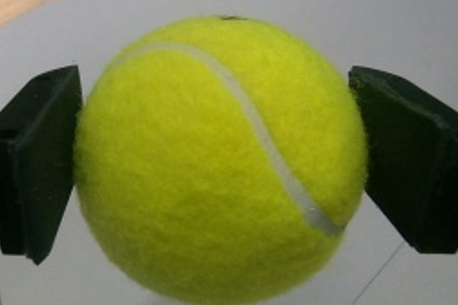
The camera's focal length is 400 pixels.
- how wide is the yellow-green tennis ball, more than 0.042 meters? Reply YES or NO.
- YES.
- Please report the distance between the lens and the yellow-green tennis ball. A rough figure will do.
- About 0.08 meters.
